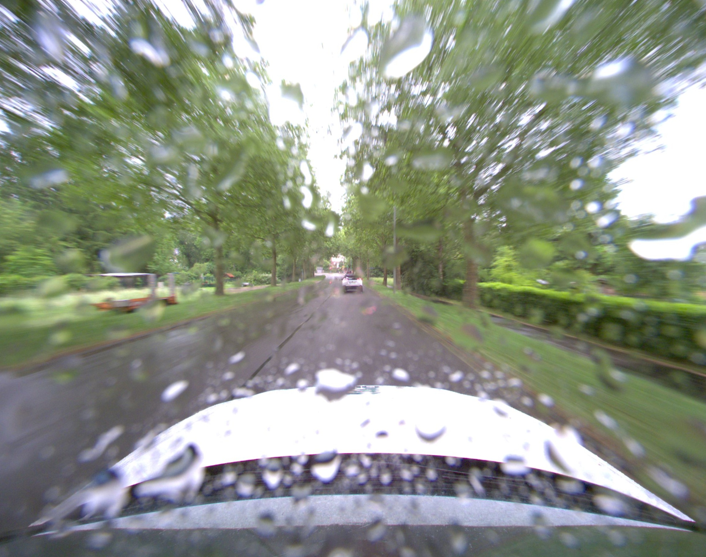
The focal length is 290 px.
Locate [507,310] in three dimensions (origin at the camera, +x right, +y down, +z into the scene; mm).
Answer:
(10794, 2213, 20749)

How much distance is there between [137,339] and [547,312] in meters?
18.4

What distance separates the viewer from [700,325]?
8918 mm

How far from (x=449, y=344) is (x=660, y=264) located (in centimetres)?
1816

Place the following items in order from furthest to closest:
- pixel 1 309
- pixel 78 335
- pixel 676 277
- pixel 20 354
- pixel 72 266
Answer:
pixel 72 266 > pixel 676 277 > pixel 1 309 > pixel 78 335 > pixel 20 354

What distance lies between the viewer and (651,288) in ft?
57.5

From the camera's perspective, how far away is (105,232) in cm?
4047

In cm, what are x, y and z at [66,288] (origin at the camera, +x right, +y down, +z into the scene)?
(-2671, 94, 2727)

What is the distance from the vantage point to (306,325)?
8.73m

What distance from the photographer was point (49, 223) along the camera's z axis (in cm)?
3334

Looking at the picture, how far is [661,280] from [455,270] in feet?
74.5

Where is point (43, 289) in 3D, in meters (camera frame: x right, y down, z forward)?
(-26.90, 0.91, 25.40)

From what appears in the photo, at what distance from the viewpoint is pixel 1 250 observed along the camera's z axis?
34.2 m

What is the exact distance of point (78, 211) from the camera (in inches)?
1737

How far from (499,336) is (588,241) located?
35025mm

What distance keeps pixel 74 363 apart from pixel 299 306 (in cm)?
822

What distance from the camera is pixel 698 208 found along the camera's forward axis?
1588cm

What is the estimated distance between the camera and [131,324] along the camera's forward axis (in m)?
8.02

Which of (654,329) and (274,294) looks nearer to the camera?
(654,329)

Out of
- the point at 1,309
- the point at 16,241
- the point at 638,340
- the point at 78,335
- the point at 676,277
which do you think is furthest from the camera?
the point at 16,241

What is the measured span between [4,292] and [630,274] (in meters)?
43.5

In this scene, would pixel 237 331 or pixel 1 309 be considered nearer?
pixel 237 331

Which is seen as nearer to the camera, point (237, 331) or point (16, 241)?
point (237, 331)
